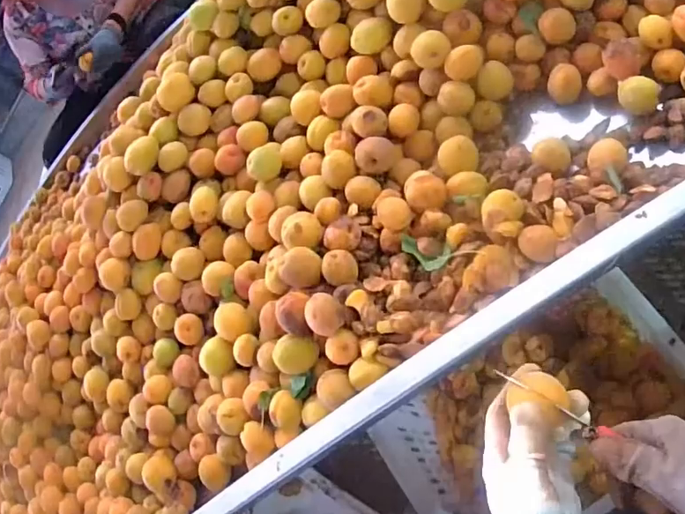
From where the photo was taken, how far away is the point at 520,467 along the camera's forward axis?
1.003 feet

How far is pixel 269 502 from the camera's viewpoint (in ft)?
3.380

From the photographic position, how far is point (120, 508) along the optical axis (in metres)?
0.633

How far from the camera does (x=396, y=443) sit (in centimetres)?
65.7

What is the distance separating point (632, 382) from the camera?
0.564 metres

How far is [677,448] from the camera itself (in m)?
0.258

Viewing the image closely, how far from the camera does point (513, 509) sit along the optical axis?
0.303m
